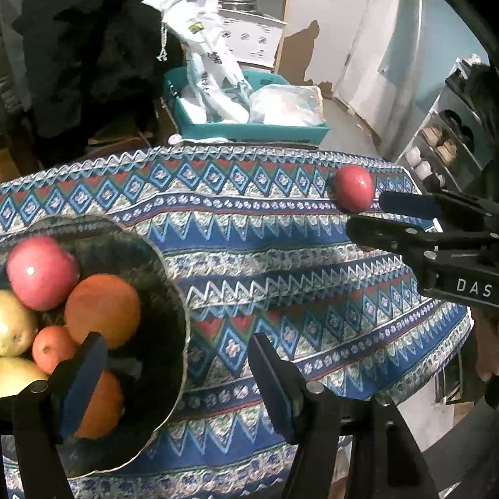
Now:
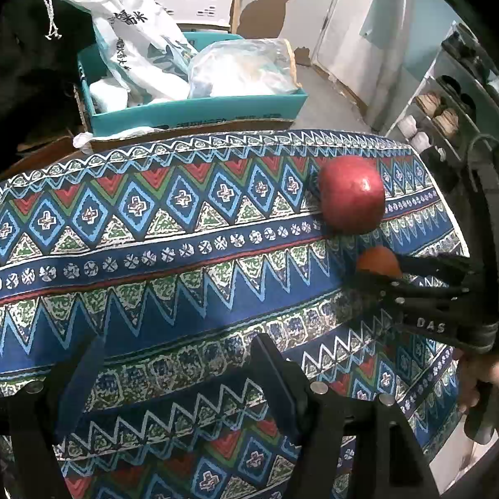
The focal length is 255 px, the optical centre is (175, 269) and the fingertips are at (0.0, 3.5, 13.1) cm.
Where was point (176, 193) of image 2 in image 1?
[258, 175]
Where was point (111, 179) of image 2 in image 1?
[224, 161]
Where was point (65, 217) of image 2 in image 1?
[199, 175]
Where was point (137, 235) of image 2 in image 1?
[240, 192]
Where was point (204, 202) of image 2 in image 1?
[272, 182]
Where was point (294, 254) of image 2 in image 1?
[321, 218]
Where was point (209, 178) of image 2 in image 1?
[275, 170]
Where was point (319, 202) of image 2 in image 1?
[334, 193]
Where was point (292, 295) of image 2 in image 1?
[321, 238]
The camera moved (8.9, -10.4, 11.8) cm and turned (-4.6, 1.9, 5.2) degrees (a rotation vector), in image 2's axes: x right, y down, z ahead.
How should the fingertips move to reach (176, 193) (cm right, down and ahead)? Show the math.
In image 1: (258, 175)
Lens distortion: too large to triangulate
Depth ~ 19.2 cm
Right of the camera ~ 0.0 cm
Down from the camera ~ -5.9 cm
Offset = (right, down, depth) - fingertips = (0.0, -5.9, 19.2) - (0.0, 3.5, 13.1) = (0.0, -9.4, 6.1) cm
Between the fingers? no
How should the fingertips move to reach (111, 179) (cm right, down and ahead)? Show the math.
In image 1: (224, 161)
Lens distortion: too large to triangulate
Depth ~ 18.4 cm
Right of the camera ~ -4.9 cm
Down from the camera ~ -6.9 cm
Offset = (right, down, depth) - fingertips = (-4.9, -6.9, 18.4) - (0.0, 3.5, 13.1) = (-4.9, -10.4, 5.3) cm
Between the fingers? no
